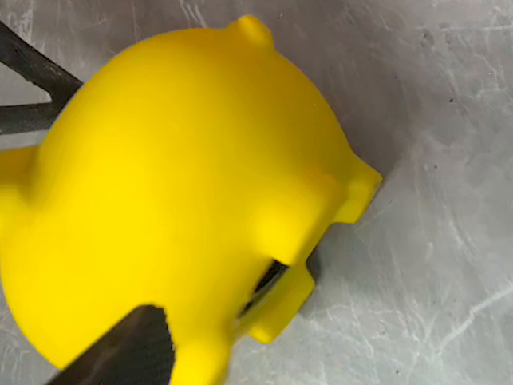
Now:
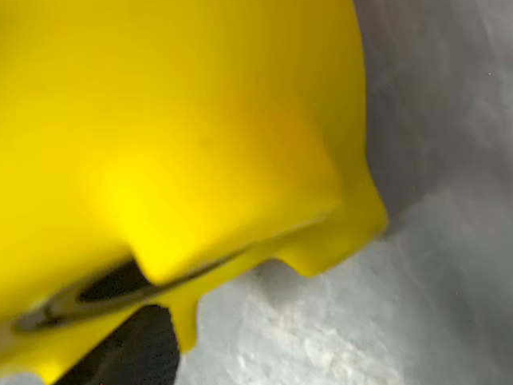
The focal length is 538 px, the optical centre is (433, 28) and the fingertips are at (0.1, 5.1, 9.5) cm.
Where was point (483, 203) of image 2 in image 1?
[398, 190]
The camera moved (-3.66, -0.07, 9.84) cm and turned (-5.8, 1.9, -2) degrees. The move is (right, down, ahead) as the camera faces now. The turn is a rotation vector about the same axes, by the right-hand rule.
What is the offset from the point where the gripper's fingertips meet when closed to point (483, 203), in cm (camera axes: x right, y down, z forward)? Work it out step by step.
Match in image 1: (398, 190)
Lens distortion: small
With the camera's turn undone = (398, 190) rotated by (5.8, -1.9, 2) degrees = (377, 131)
Disparity in x = 377 - 483 = -106 px
Pixels from centre = 377 - 433 = -56 px
Depth = (focal length * move right - pixels from centre * move ahead) / disparity = (538 * (-3.66) - (-56) * 9.84) / (-106) = (-1969.08 - (-551.04)) / (-106) = -1418.04 / (-106) = 13.4 cm
Right of the camera ≈ 1.2 cm
Down from the camera ≈ 4.1 cm
From the fingertips = (right, down, depth) - fingertips = (1.2, 4.1, 13.4) - (0.1, 5.1, 9.5) = (1.1, -1.0, 3.9) cm
Would closing now pinch that exact spot? no
